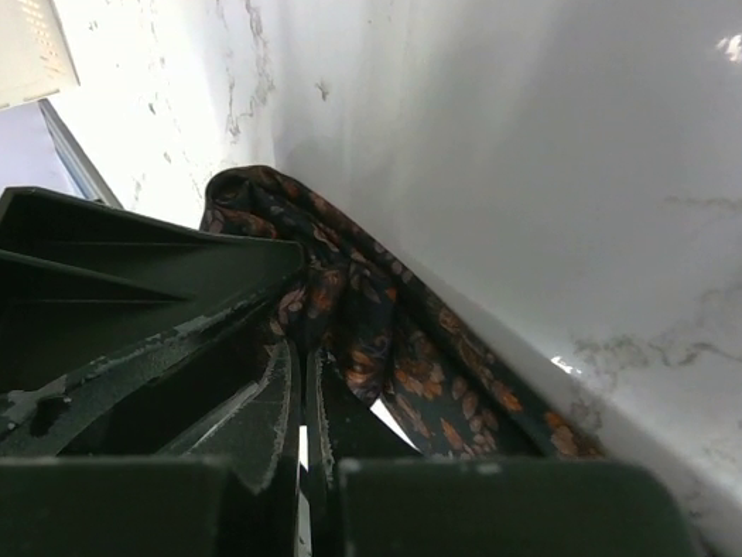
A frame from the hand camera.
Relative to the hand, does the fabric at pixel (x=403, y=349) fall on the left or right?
Looks like right.
